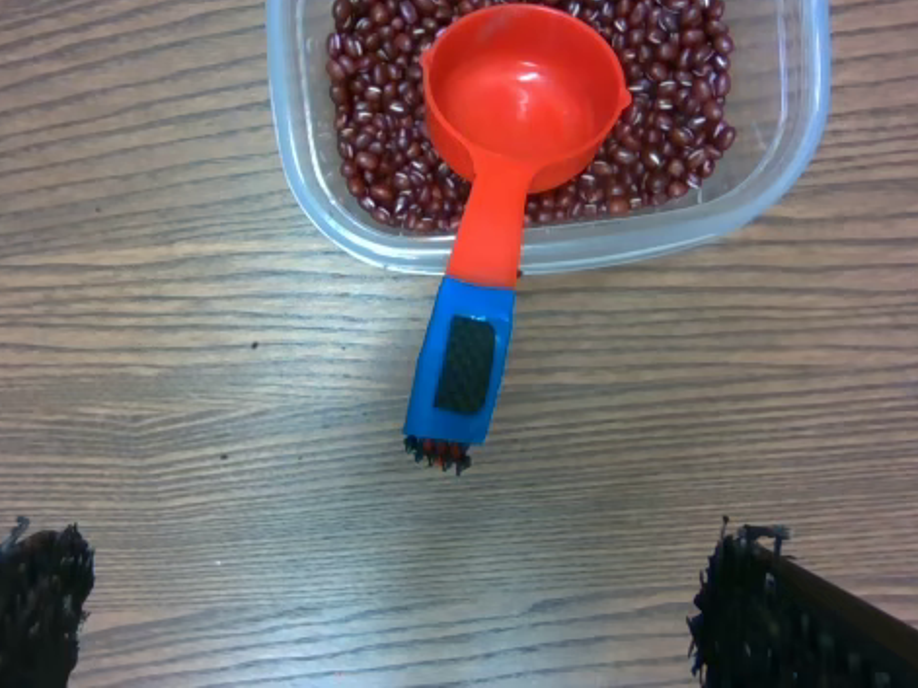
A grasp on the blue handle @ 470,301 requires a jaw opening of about 22 millimeters.
